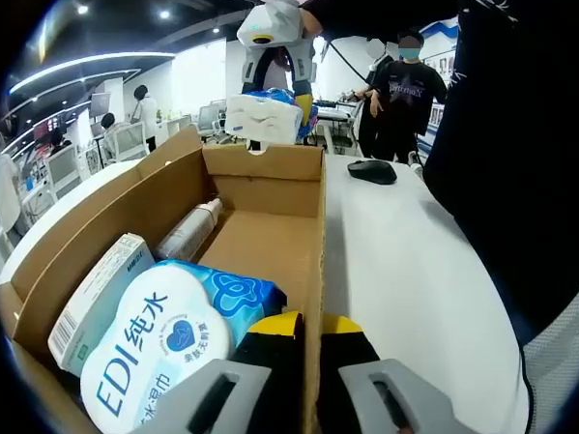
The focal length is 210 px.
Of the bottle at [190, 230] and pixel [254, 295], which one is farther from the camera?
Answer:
I think the bottle at [190, 230].
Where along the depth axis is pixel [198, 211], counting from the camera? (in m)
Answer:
Maybe 0.213 meters.
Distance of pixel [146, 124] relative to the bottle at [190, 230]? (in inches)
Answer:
Just about 123.2 inches.
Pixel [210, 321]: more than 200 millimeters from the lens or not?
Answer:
No
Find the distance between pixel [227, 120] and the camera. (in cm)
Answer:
About 23.3 centimeters from the camera.
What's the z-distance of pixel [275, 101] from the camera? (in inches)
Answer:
Around 8.3 inches.
